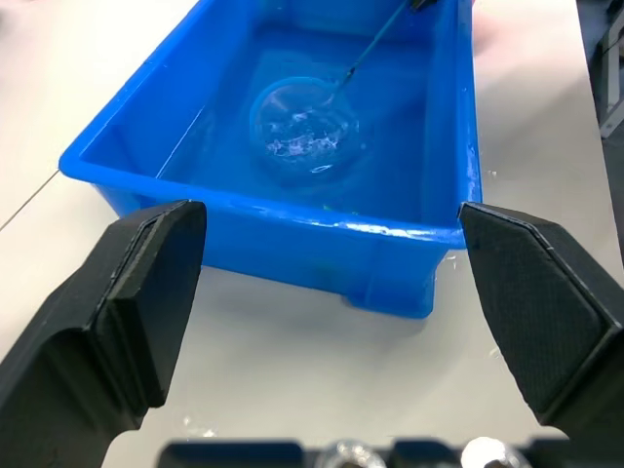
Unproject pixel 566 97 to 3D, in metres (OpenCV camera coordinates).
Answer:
(0.230, -0.124, 0.343)

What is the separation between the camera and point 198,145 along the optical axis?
27.5 cm

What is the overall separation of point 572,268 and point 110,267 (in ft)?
0.25

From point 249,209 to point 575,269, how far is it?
0.12 meters

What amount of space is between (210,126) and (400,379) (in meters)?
0.22

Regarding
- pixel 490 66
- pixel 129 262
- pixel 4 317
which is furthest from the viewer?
pixel 490 66

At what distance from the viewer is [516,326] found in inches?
2.90

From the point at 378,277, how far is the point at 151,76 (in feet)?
0.58

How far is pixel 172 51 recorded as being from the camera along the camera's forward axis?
23.9 centimetres

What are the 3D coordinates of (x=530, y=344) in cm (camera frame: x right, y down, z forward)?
(3.9, 2.0, 6.9)

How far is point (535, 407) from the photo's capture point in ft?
0.22

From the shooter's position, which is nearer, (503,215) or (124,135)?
(503,215)

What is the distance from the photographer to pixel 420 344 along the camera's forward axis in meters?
0.20

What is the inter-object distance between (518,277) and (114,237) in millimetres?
76

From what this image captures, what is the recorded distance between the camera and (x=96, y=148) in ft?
0.64

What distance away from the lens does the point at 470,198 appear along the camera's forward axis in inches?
6.51

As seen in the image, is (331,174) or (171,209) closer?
(171,209)

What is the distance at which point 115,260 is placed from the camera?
2.46 inches

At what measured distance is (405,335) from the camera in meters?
0.21

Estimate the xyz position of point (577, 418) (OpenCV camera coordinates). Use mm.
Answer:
(43, 30, 62)

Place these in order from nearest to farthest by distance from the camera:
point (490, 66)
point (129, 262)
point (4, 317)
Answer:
point (129, 262) → point (4, 317) → point (490, 66)

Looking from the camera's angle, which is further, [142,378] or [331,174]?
[331,174]
